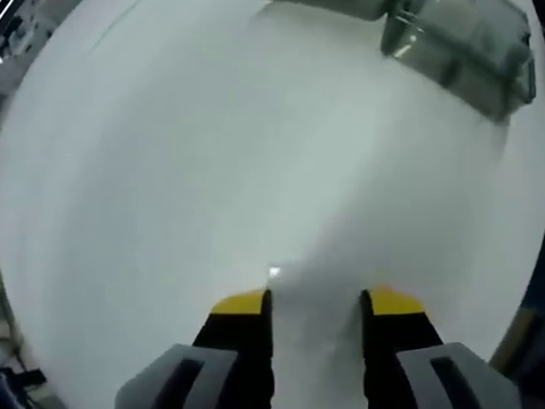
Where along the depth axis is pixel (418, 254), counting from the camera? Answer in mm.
The camera sees pixel (418, 254) at a depth of 120 mm.

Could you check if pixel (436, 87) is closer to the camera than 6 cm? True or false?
False

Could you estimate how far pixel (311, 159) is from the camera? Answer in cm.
Pixel (311, 159) has a depth from the camera of 14.1 cm.

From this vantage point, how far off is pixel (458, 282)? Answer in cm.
From the viewpoint of this photo, pixel (458, 282) is 11.1 cm away.

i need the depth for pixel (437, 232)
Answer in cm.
In camera coordinates, pixel (437, 232) has a depth of 11.9 cm.

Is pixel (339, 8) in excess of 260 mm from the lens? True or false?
False

